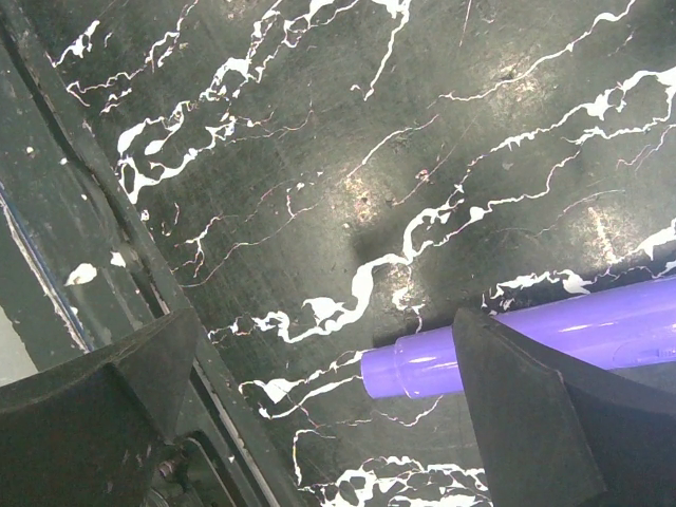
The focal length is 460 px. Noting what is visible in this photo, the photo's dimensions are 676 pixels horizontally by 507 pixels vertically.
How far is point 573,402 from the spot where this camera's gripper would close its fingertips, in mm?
85

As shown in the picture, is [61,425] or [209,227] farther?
[209,227]

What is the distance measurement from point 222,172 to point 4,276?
0.200 meters

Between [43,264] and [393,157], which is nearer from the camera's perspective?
[393,157]

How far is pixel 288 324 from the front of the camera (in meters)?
0.268

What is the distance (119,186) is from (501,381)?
26.3 centimetres

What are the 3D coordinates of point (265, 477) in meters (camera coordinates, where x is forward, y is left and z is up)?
(0.294, 0.047, -0.146)

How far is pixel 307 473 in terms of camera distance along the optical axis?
0.282 m

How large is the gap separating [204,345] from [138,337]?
184mm

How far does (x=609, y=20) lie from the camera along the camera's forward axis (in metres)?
0.197

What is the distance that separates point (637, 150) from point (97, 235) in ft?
1.020

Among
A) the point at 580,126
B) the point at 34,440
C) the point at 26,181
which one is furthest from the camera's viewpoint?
the point at 26,181

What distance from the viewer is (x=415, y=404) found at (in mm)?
254

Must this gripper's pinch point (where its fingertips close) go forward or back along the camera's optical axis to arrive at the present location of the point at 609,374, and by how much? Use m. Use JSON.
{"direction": "back", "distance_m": 0.060}

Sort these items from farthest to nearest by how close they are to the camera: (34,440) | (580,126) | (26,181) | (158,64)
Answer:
(26,181) > (158,64) > (580,126) > (34,440)

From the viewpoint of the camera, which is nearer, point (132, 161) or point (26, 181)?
point (132, 161)

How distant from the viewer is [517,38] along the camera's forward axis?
208 mm

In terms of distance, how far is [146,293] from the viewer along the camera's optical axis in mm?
300

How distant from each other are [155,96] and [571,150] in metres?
0.226

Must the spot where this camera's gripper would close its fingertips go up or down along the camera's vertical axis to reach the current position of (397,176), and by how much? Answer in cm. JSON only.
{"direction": "up", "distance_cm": 6.0}

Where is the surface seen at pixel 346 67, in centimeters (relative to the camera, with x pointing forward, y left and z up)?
(23.2, -0.4, 9.4)

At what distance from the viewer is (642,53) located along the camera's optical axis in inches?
7.69

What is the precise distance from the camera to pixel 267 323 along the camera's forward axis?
0.892 feet

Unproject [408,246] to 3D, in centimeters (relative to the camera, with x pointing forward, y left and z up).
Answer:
(23.9, -3.6, 0.3)

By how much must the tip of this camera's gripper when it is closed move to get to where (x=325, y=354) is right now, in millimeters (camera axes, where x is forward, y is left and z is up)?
(115, 3, -38)

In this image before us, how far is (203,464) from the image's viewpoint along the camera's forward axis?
0.303 meters

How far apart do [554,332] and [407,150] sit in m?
0.109
